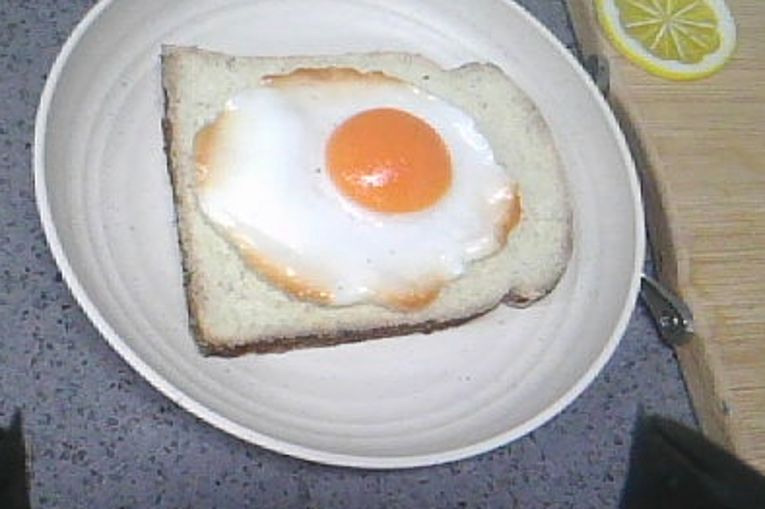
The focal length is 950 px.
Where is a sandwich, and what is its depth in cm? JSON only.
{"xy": [360, 189], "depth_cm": 30.2}
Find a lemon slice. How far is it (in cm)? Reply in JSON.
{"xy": [668, 18], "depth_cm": 38.4}
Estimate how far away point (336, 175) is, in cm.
30.3
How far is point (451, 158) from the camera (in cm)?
31.5
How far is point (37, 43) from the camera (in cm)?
33.2
